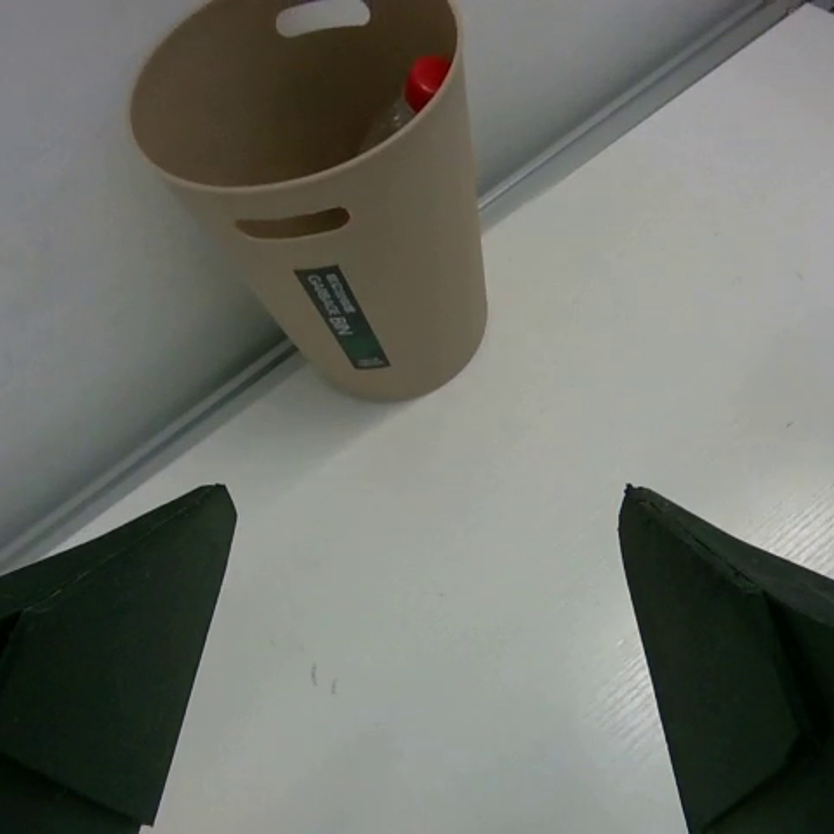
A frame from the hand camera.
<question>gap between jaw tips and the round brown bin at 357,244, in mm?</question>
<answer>Around 255 millimetres to the round brown bin at 357,244.</answer>
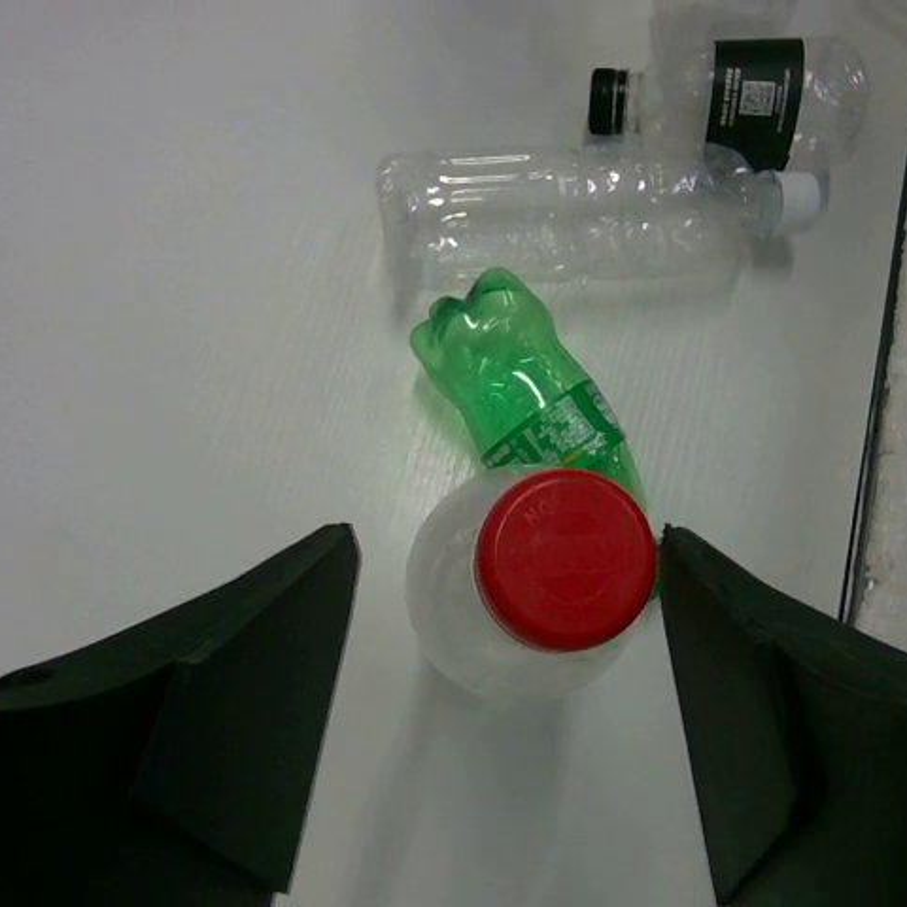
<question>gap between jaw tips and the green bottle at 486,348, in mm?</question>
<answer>Around 177 millimetres to the green bottle at 486,348.</answer>
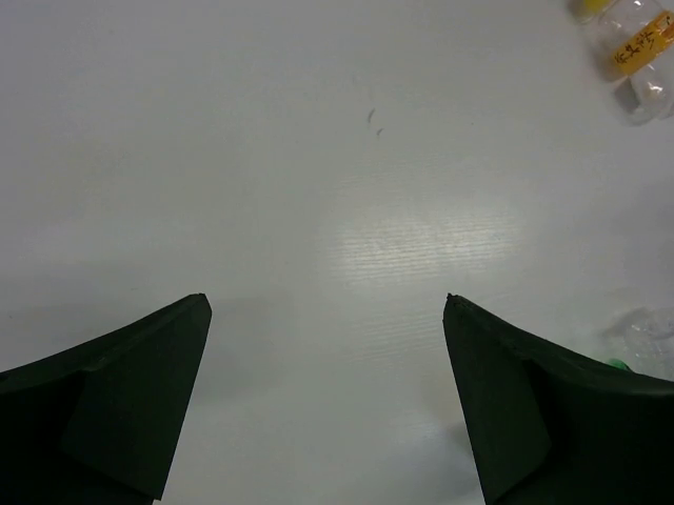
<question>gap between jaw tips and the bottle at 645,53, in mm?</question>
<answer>Around 442 millimetres to the bottle at 645,53.</answer>
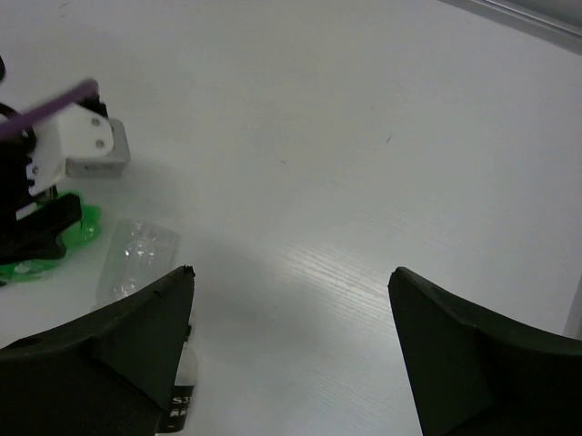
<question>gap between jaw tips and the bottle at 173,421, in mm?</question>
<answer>Around 286 millimetres to the bottle at 173,421.</answer>
